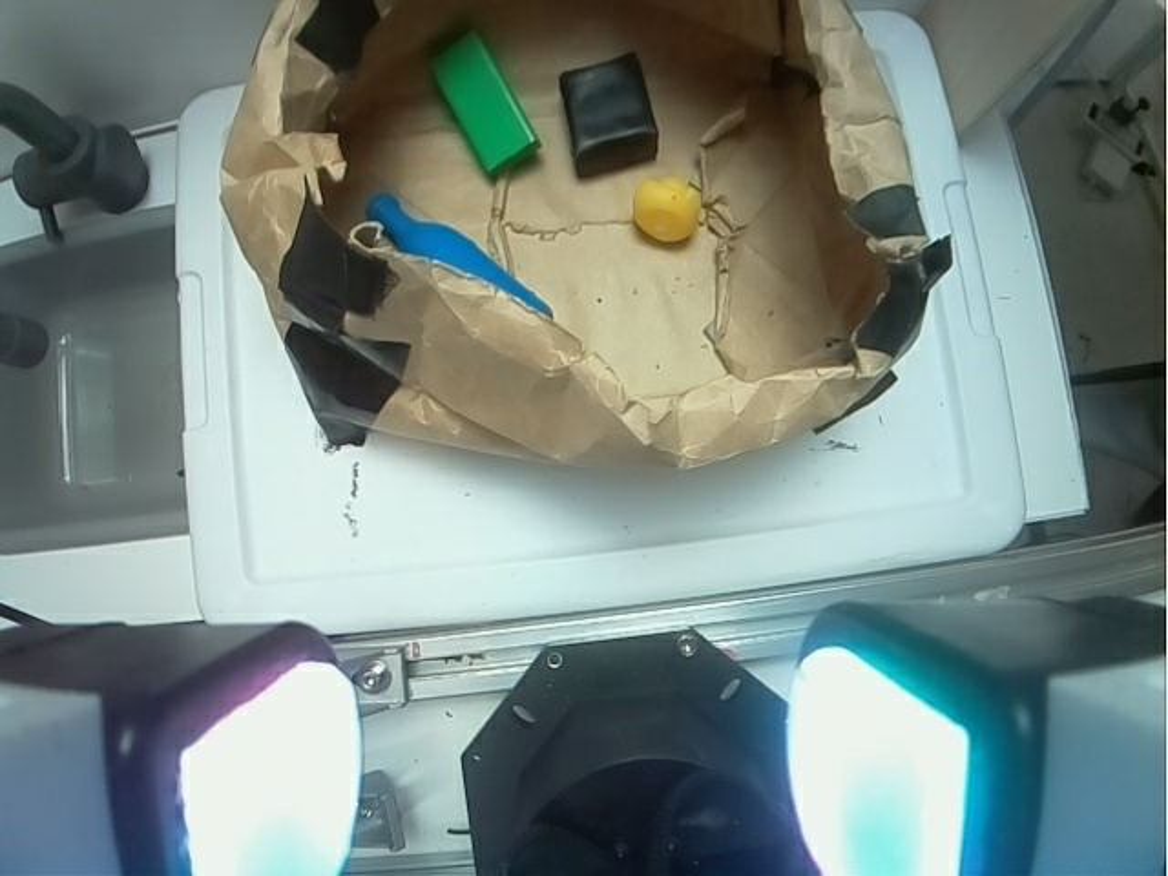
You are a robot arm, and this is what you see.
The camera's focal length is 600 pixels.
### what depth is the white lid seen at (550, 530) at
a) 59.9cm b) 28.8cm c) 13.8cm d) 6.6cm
b

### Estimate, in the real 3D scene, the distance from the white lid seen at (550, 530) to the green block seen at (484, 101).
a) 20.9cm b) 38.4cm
a

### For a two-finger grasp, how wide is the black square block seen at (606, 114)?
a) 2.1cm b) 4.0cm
b

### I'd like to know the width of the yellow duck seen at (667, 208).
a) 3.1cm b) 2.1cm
a

